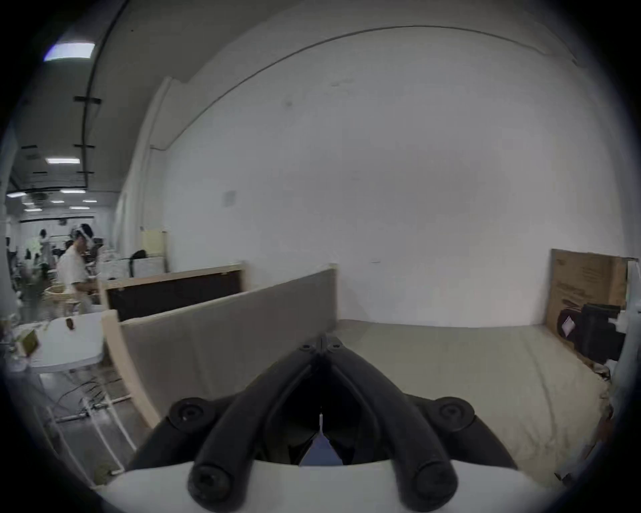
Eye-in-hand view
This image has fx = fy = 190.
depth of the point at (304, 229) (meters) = 1.4
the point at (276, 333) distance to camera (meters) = 0.7
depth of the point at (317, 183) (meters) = 1.3
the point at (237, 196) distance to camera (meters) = 1.7
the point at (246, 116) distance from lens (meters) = 1.6
